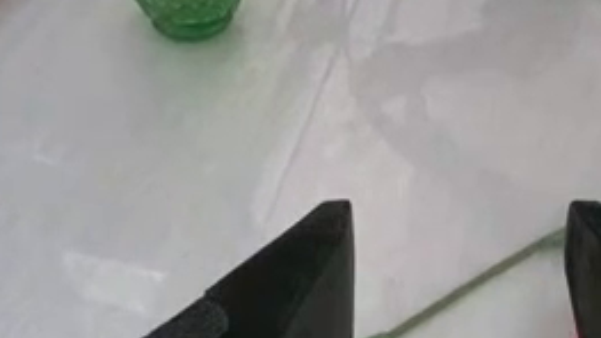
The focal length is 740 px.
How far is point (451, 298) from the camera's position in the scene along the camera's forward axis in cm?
38.7

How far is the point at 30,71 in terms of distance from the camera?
1.574ft

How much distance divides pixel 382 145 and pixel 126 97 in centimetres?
16.0

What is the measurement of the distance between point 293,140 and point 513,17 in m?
0.198

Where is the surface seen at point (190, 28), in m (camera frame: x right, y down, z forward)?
(-0.069, -0.091, 0.486)

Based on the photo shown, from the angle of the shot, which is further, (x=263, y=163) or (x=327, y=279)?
(x=263, y=163)

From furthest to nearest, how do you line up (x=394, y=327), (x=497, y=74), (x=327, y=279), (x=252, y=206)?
(x=497, y=74) → (x=252, y=206) → (x=394, y=327) → (x=327, y=279)

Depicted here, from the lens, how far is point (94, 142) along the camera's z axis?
0.447 meters

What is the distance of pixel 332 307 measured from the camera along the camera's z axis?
3.35 inches

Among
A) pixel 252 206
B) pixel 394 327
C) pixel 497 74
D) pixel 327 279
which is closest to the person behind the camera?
pixel 327 279

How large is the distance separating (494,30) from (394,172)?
150 mm

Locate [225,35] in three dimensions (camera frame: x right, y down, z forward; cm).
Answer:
(-4.9, -9.0, 50.4)

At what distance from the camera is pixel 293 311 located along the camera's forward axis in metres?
0.073

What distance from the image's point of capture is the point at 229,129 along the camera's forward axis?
1.496ft

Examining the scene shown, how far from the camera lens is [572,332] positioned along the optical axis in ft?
1.236

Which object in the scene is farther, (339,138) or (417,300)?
(339,138)

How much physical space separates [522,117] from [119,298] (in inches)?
10.32

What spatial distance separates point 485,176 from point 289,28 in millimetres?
172

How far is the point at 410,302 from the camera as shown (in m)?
0.387

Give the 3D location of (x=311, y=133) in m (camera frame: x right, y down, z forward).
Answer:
(0.008, -0.022, 0.454)

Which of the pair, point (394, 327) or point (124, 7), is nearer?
point (394, 327)

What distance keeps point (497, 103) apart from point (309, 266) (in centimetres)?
41.1

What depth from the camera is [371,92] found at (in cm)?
47.5
